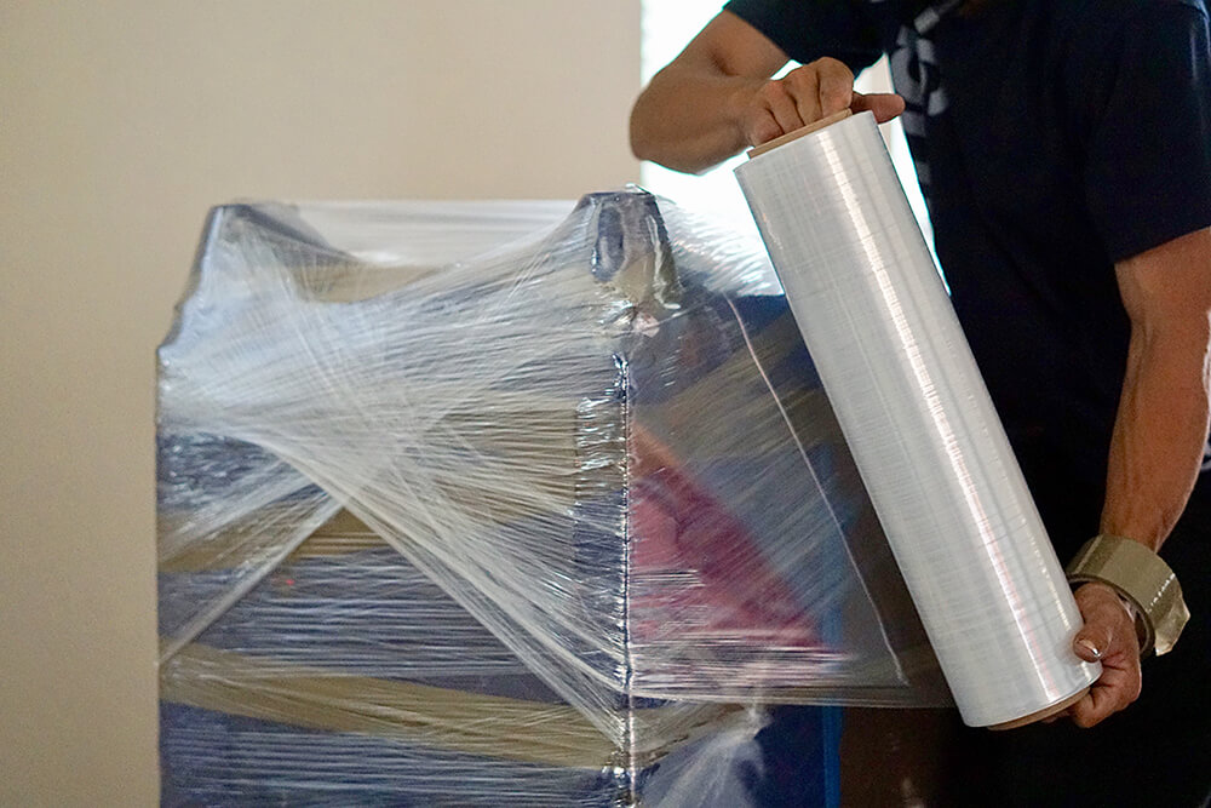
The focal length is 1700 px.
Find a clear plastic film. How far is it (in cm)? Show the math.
Position in the image: (920, 423)
Endpoints: (804, 137), (1037, 709)
Size in pixels = √((1037 - 804)² + (709 - 137)²) = 618 px
Physical size ≈ 49.0 cm
Depth = focal length × physical size / size in pixels = 1700 × 49.0 / 618 = 134.8 cm
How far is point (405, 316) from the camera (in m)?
1.563
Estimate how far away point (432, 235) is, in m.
1.866
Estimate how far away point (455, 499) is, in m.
1.481
